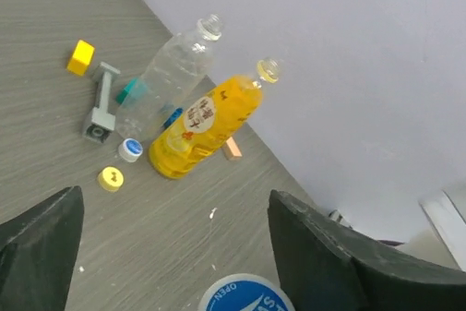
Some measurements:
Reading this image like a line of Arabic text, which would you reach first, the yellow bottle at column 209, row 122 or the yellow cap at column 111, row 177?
the yellow bottle
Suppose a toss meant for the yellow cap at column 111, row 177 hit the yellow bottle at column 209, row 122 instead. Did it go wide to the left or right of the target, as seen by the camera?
right
